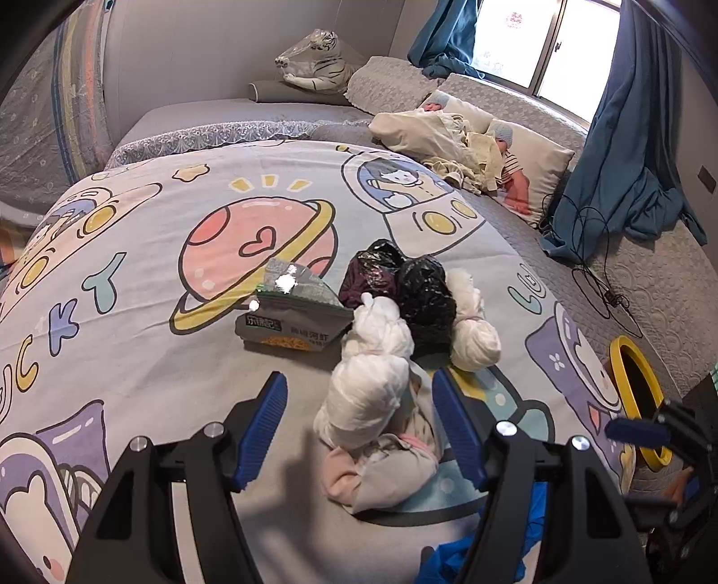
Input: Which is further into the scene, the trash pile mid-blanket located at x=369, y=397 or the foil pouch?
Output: foil pouch
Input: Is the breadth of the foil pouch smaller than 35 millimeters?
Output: no
